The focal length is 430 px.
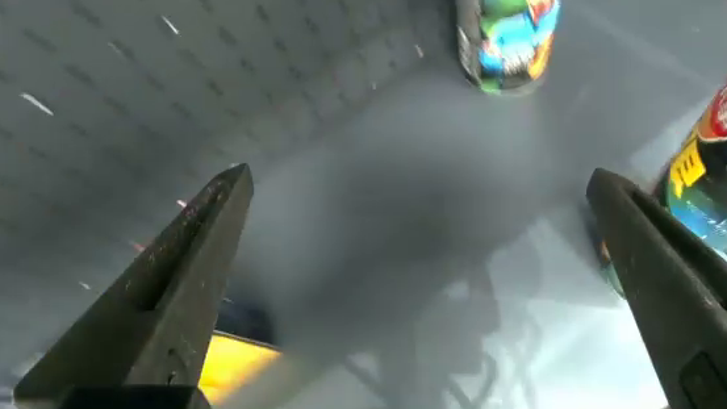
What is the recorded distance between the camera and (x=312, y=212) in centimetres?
31.5

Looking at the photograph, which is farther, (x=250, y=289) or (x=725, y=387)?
(x=250, y=289)

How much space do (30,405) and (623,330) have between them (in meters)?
0.27

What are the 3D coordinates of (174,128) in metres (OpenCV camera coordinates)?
(-0.117, -0.047, 0.274)

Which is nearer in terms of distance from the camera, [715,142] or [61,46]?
[715,142]

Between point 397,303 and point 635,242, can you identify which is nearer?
point 635,242

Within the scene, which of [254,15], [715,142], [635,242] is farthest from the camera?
[254,15]

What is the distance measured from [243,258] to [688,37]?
36.2 cm

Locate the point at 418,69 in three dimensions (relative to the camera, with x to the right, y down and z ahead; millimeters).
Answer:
(45, -109, 345)

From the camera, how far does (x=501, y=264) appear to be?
27.1 cm

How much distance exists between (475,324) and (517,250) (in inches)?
2.15

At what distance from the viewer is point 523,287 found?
0.26 m

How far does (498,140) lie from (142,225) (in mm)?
259

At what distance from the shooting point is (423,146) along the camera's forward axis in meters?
0.32

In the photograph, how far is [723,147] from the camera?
5.19 inches

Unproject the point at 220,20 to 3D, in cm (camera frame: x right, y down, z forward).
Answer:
(-8.0, -10.3, 24.5)

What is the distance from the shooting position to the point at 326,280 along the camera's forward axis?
0.29 meters

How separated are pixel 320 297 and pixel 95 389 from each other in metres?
0.23

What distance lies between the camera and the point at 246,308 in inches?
11.73

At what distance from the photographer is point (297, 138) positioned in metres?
0.34

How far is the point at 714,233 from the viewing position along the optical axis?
0.493 feet

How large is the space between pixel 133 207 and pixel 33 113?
0.09m

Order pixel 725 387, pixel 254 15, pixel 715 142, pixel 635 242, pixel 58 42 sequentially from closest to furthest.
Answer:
pixel 725 387, pixel 635 242, pixel 715 142, pixel 58 42, pixel 254 15
